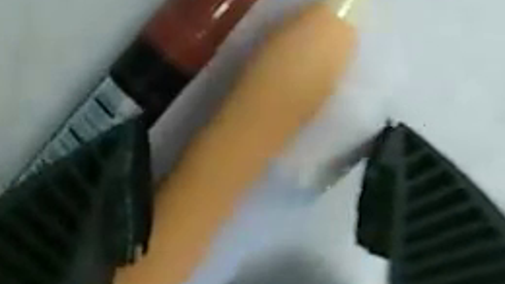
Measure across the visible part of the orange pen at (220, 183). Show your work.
Physical span ≈ 1.1 cm
Endpoints: (184, 156), (242, 199)
Apparent span = √((242 − 184)² + (199 − 156)²) = 72 px
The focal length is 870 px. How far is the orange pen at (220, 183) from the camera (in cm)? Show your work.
Depth = focal length × physical span ÷ apparent span = 870 × 1.1 ÷ 72 = 13.3 cm
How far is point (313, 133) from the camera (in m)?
0.134
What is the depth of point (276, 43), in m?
0.128
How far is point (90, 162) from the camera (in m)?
0.120
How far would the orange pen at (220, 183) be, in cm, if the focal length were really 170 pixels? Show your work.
Depth = focal length × physical span ÷ apparent span = 170 × 1.1 ÷ 72 = 2.6 cm
